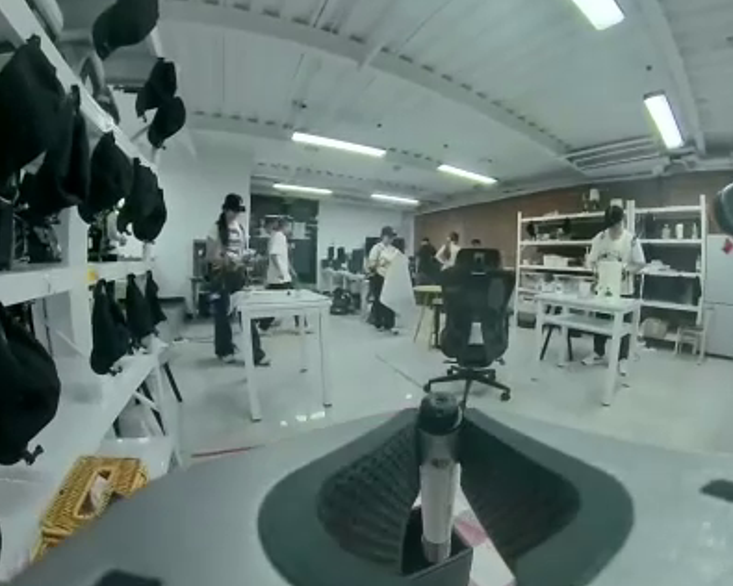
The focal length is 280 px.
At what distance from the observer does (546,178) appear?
162.71 inches

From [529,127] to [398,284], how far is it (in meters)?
2.688

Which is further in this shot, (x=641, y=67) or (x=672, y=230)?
(x=672, y=230)

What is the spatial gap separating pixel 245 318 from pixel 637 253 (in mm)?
3256

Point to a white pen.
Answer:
(438, 471)

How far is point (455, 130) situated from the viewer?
130.05 inches

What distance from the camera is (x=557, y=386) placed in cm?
194.8

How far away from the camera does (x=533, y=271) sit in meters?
4.237

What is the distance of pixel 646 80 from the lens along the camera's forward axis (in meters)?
1.314

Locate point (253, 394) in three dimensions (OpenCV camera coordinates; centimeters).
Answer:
(-73.4, 64.0, 176.1)

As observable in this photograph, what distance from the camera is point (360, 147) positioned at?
3337 mm

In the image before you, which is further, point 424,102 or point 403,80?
point 424,102

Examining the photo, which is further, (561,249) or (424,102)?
(561,249)

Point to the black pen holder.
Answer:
(438, 570)

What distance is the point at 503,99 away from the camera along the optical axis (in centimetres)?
237.7

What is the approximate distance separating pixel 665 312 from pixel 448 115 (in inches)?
154.76

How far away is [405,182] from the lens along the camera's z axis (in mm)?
5302

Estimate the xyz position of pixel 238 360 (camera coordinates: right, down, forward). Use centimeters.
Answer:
(-131.5, 68.7, 283.5)

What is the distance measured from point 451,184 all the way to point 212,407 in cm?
519.0
